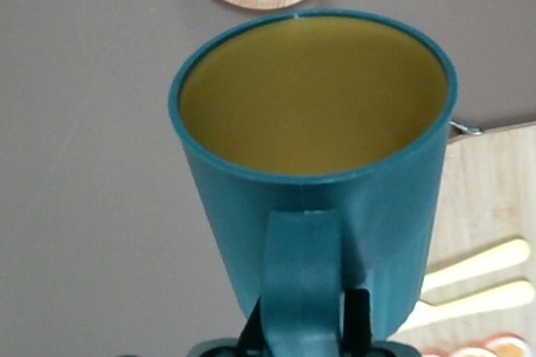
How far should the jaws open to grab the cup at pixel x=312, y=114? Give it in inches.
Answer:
2.7
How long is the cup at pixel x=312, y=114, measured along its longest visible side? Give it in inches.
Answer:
4.4
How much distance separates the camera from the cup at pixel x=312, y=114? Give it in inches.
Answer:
8.0
